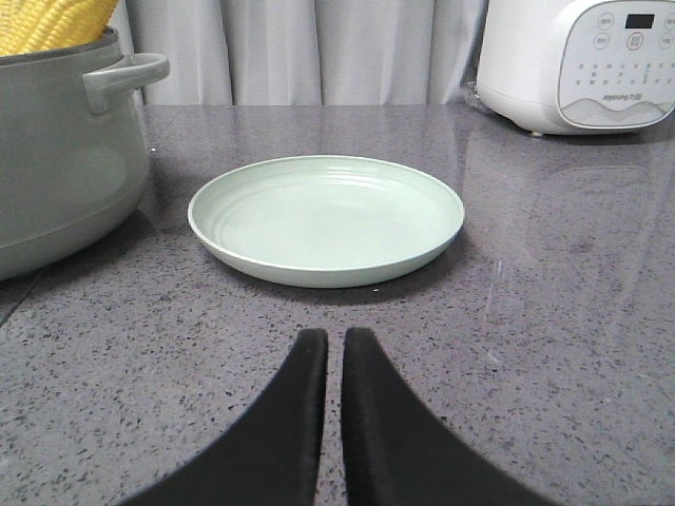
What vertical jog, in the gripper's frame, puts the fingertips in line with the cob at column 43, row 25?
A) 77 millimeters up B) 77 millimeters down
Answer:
A
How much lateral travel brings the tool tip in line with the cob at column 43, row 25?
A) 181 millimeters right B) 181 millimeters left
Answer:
B
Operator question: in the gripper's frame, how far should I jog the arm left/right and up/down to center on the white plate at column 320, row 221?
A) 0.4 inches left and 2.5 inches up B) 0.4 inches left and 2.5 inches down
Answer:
B
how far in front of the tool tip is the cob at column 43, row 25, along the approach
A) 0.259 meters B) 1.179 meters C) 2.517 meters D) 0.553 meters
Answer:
A
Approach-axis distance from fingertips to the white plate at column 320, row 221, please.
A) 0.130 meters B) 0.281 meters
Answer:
B
